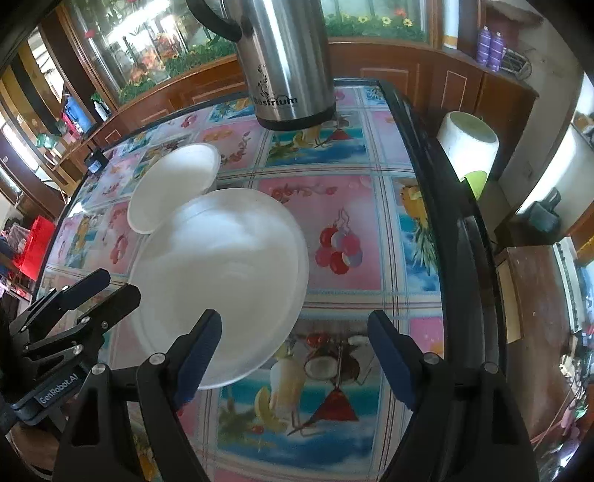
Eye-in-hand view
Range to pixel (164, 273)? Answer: 17.7 centimeters
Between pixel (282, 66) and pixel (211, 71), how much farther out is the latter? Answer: 57.6 centimeters
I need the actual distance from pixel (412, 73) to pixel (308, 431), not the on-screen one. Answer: 124.0 centimeters
